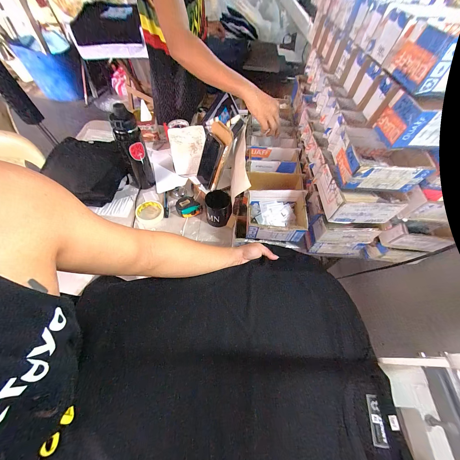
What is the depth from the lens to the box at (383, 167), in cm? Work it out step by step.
Edges: (332, 157), (434, 171)
Physical span across the view ≈ 23.7 cm
Span in pixels = √((434 - 332)² + (171 - 157)²) = 103 px
Focal length ≈ 200 px
Depth = focal length · physical span / span in pixels = 200 · 23.7 / 103 = 46.0 cm
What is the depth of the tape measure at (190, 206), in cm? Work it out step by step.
Edges: (175, 207), (202, 207)
Physical span across the view ≈ 9.3 cm
Span in pixels = 202 - 175 = 27 px
Depth = focal length · physical span / span in pixels = 200 · 9.3 / 27 = 68.9 cm
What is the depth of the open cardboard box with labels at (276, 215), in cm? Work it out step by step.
Edges: (246, 217), (307, 217)
Physical span across the view ≈ 17.5 cm
Span in pixels = 307 - 246 = 61 px
Depth = focal length · physical span / span in pixels = 200 · 17.5 / 61 = 57.4 cm
